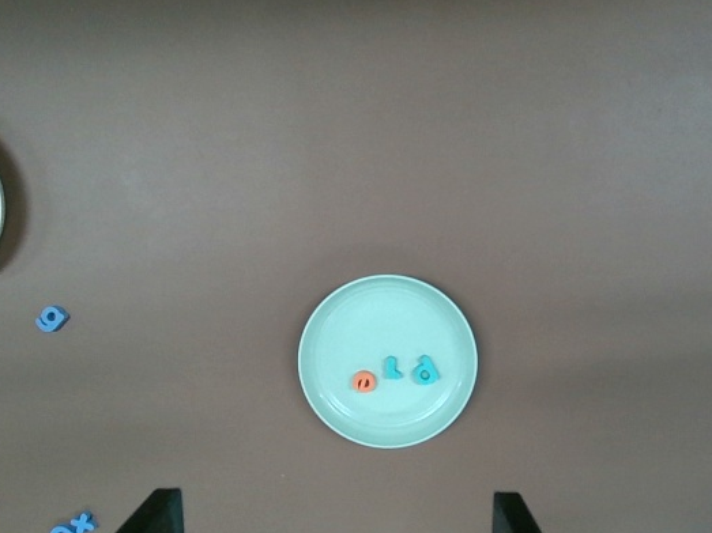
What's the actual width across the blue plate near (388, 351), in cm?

About 19.9 cm.

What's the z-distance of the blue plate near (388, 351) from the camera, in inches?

Looks like 23.7 in.

